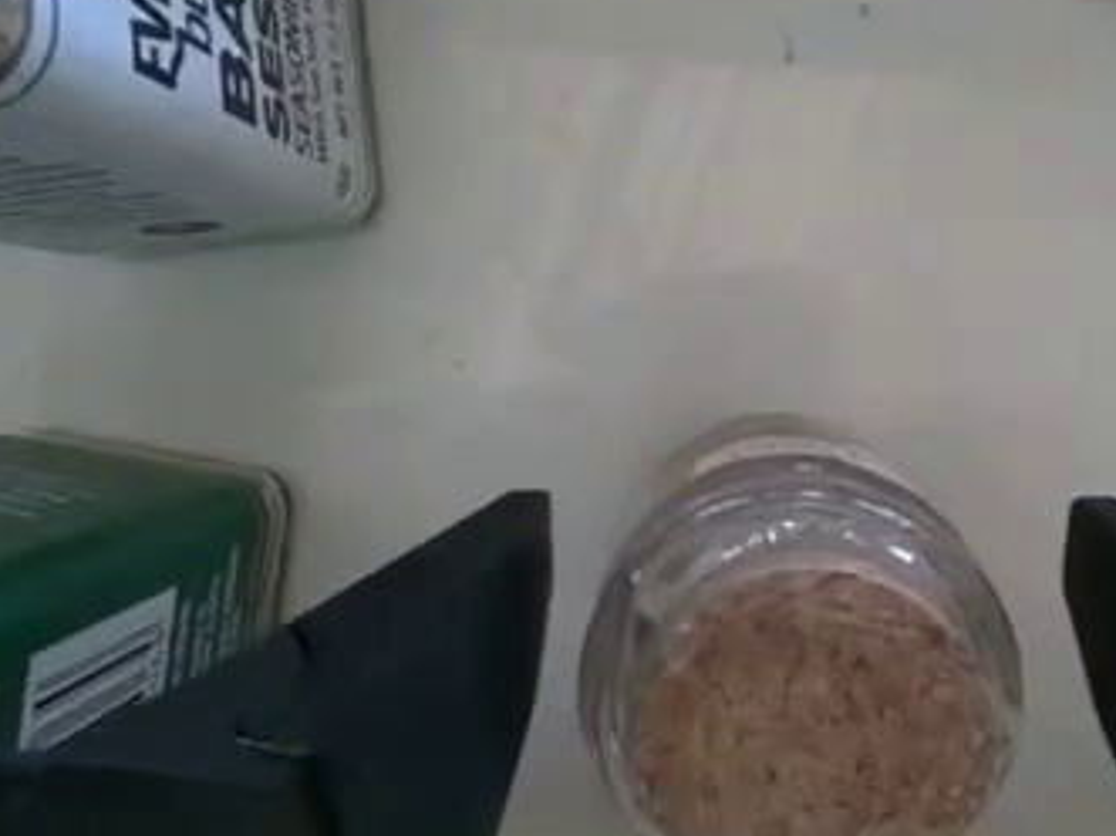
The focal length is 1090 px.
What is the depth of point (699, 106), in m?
0.148
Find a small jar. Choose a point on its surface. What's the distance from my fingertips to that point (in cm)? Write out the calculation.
Where the fingertips would meet: at (805, 541), depth ≈ 11.0 cm
Small jar: at (804, 672), depth ≈ 8.8 cm
Ahead = object depth - fingertip depth = 8.8 - 11.0 = -2.2 cm
Right of the fingertips ≈ -0.2 cm
Down from the fingertips ≈ 0.7 cm
Distance = √(ahead² + right² + down²) = √((-2.2)² + (-0.2)² + 0.7²) = 2.3 cm
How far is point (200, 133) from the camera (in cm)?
9.7
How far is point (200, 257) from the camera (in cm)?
14.8
